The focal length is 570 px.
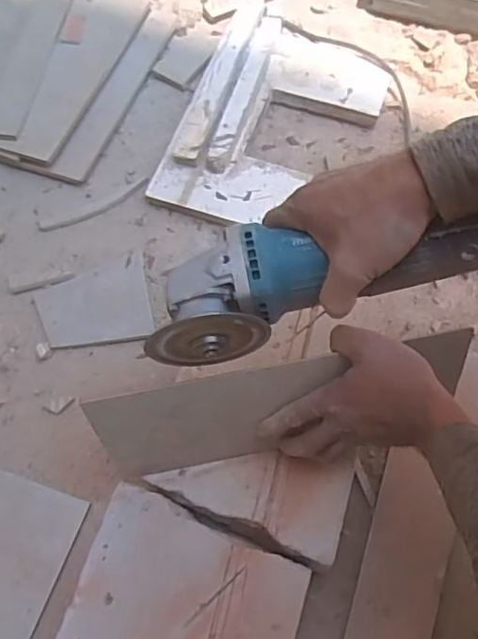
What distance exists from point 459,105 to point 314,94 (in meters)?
0.21

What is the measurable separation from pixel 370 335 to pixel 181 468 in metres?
0.23

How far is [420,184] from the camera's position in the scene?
0.34 metres

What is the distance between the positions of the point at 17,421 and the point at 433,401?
469mm

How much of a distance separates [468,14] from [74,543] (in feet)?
2.84

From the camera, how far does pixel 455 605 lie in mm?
511

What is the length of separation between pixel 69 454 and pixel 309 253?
15.44 inches

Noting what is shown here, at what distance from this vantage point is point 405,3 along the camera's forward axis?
2.787 feet

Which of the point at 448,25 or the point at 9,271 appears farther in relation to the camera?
the point at 448,25

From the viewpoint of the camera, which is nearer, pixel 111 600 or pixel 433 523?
pixel 111 600

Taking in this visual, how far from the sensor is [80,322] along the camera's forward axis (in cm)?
68.6

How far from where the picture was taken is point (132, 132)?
0.82m

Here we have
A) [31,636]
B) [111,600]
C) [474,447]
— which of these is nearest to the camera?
[474,447]

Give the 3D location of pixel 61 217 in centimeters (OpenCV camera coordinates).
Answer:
(-22.7, -12.8, 76.5)

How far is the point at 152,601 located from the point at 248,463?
0.15 m

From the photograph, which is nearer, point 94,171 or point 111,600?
point 111,600

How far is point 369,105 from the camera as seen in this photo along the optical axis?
80.9cm

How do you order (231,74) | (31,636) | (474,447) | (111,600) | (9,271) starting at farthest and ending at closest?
(231,74)
(9,271)
(31,636)
(111,600)
(474,447)

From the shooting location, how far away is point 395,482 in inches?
22.92

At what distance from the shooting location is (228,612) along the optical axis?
1.582 feet

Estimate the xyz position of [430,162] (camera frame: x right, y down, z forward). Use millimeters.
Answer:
(115, -93, 343)

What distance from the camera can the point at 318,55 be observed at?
0.84 m

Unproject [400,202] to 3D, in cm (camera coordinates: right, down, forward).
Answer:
(9.9, -7.0, 35.0)
